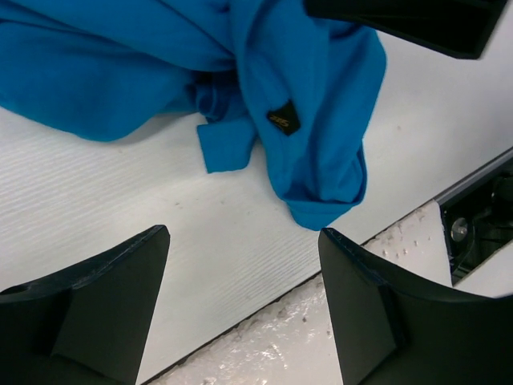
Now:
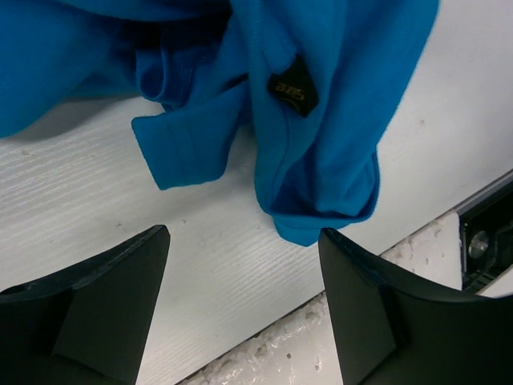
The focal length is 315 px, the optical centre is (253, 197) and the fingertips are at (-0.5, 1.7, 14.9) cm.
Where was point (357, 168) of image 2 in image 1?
[347, 164]
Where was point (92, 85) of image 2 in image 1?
[171, 107]
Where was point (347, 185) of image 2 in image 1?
[340, 177]
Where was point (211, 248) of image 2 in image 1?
[241, 224]
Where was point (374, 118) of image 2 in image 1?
[354, 129]
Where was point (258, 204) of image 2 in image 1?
[274, 193]
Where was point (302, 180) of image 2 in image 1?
[308, 175]
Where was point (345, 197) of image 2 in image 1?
[339, 186]
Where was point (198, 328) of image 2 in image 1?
[232, 290]
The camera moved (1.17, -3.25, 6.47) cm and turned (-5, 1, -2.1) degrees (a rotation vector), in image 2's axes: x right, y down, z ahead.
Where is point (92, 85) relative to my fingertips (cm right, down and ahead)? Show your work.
Same point in image 1: (171, 107)
Lens distortion: small
With the camera's turn undone = (171, 107) rotated by (5, -1, 2.1) degrees = (167, 73)
Disparity in x = 167 - 92 = 75 px
Pixels from centre = 167 - 253 = -86 px
Depth = (focal length * move right - pixels from centre * move ahead) / disparity = (315 * 1.17 - (-86) * 6.47) / 75 = (368.55 - (-556.42)) / 75 = 924.97 / 75 = 12.3 cm
Right of the camera = (x - centre x) * depth / focal length = (92 - 253) * 12.3 / 315 = -6.3 cm
Down from the camera = (y - centre y) * depth / focal length = (85 - 197) * 12.3 / 315 = -4.4 cm
From the fingertips = (right, down, depth) - fingertips = (-6.3, -4.4, 12.3) - (-0.5, 1.7, 14.9) = (-5.8, -6.1, -2.6) cm
Between the fingers? no
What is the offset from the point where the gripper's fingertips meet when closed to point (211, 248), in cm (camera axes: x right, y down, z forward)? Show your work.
Same point in image 1: (241, 224)
Lens distortion: small
With the camera's turn undone = (241, 224) rotated by (5, -1, 2.1) degrees = (235, 196)
Disparity in y = 196 - 248 = -52 px
Pixels from centre = 196 - 197 = -1 px
Depth = (focal length * move down - pixels from centre * move ahead) / disparity = (315 * (-3.25) - (-1) * 6.47) / (-52) = (-1023.75 - (-6.47)) / (-52) = -1017.28 / (-52) = 19.6 cm
Right of the camera = (x - centre x) * depth / focal length = (211 - 253) * 19.6 / 315 = -2.6 cm
Down from the camera = (y - centre y) * depth / focal length = (248 - 197) * 19.6 / 315 = 3.2 cm
From the fingertips = (right, down, depth) - fingertips = (-2.6, 3.2, 19.6) - (-0.5, 1.7, 14.9) = (-2.1, 1.5, 4.7) cm
Between the fingers? no
